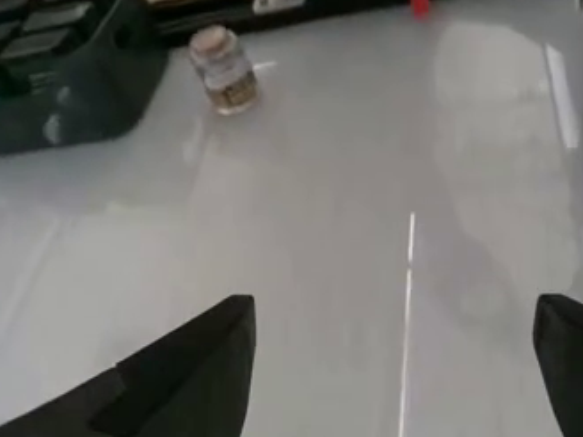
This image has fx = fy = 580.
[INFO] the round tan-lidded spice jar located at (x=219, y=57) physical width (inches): 1.4
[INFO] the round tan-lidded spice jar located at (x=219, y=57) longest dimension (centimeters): 6.7
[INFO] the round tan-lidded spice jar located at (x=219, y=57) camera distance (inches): 16.8
